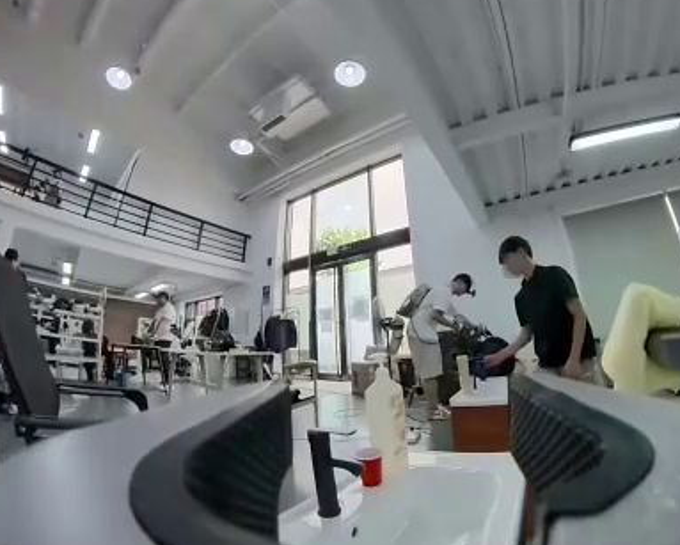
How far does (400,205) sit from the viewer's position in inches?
195.50

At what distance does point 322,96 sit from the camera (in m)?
4.707

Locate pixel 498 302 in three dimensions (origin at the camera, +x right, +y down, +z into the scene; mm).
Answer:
(2234, 472, 3382)

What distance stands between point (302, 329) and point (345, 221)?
2.503 metres

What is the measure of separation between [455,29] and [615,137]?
5.851 ft

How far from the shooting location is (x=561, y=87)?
1.434 m

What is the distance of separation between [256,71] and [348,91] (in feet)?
5.807

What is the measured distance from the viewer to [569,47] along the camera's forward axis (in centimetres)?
92.6

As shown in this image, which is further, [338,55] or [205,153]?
[205,153]

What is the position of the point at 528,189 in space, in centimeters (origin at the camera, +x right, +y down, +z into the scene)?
(266.7, -119.9, 310.0)

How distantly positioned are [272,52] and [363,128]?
221.7cm

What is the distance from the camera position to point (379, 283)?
503.6cm

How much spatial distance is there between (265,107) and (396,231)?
356.5 centimetres

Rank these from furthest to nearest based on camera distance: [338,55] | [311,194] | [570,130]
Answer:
[311,194] → [338,55] → [570,130]

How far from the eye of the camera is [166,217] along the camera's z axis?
530.4 centimetres

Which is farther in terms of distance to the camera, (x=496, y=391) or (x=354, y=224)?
(x=354, y=224)

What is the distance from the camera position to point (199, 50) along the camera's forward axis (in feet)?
12.344

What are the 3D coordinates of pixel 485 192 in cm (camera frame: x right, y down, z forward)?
(202.9, -113.5, 328.6)

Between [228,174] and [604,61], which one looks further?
[228,174]

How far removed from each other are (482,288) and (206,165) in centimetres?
642.4

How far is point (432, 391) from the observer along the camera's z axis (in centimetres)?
267.2

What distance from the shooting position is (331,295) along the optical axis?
5.599m

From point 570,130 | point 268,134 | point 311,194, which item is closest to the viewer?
point 570,130
